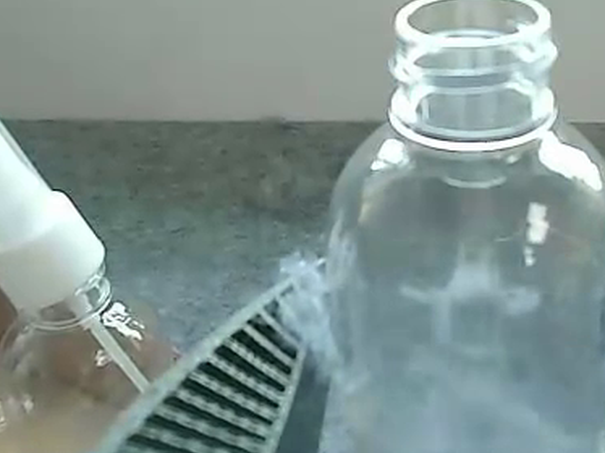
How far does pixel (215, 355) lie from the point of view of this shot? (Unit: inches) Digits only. 4.2
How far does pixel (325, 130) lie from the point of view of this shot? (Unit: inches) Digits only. 18.3
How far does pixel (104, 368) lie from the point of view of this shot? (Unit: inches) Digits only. 7.5
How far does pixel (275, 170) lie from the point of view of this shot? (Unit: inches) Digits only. 16.8
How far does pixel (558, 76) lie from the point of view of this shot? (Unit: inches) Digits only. 17.7
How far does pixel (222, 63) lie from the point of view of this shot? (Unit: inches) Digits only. 17.9
